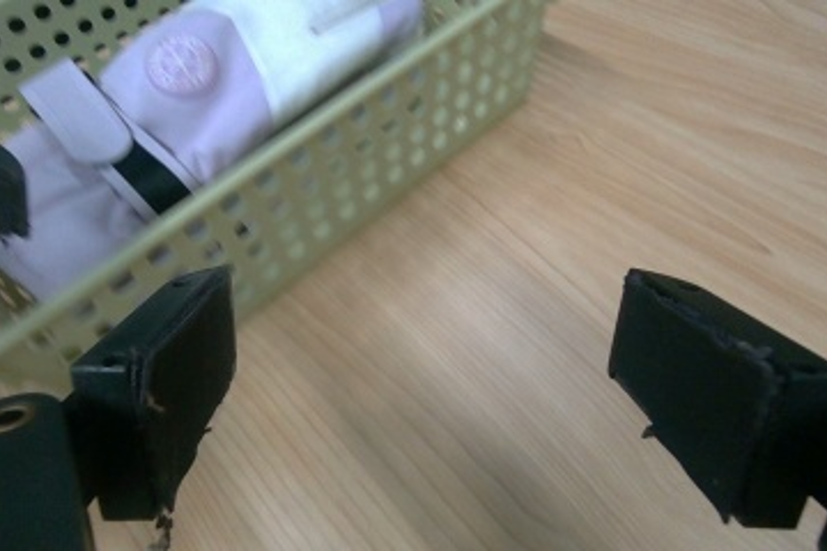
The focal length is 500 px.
Question: What is the true 3D distance from the pale green basket seen at (322, 177) to the round stitched badge seen at (182, 63)? In cm, please. Roughly is fine.
Answer: Around 9 cm, point to point.

Question: For my lab report, what is the width of the round stitched badge? In cm, please. Roughly is fine.
Answer: Approximately 3 cm.

Question: At what distance from the camera does the pale green basket appear? In cm, please. Roughly is fine.
Answer: The depth is 20 cm.

